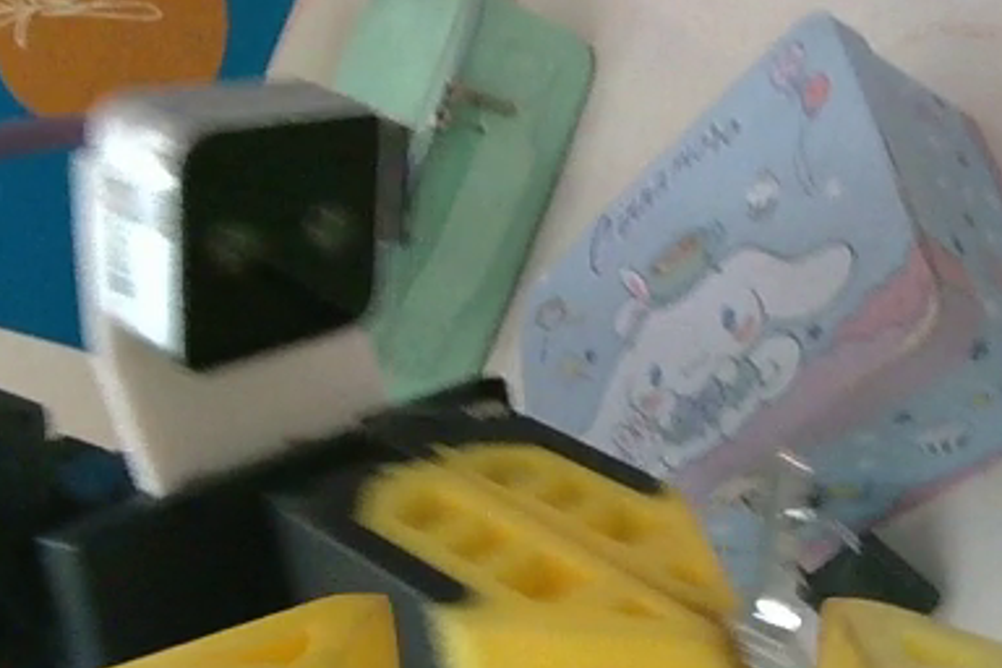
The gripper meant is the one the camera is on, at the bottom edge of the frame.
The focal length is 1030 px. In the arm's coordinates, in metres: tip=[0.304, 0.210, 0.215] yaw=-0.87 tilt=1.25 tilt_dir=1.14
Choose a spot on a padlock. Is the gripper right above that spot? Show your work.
Padlock: pixel (865, 572)
Spot straight below the gripper: right of the picture
Gap right in the picture ≈ -0.111 m
Gap up in the picture ≈ 0.066 m
Picture right, in the arm's axes = (cos(yaw), sin(yaw)) = (cos(-0.87), sin(-0.87)) = (0.645, -0.764)
Picture up, in the arm's axes = (-sin(yaw), cos(yaw)) = (0.764, 0.645)
Move = gap right * picture right + gap up * picture up = -0.111 * (0.645, -0.764) + 0.066 * (0.764, 0.645) = (-0.021, 0.127) m
Goal = tip + move = (0.304, 0.210) + (-0.021, 0.127) = (0.283, 0.337) m
Length of the move = sqrt((-0.021)^2 + 0.127^2) = 0.129 m
Lined up (within 0.02 m)? 0.129 >= 0.02, so no
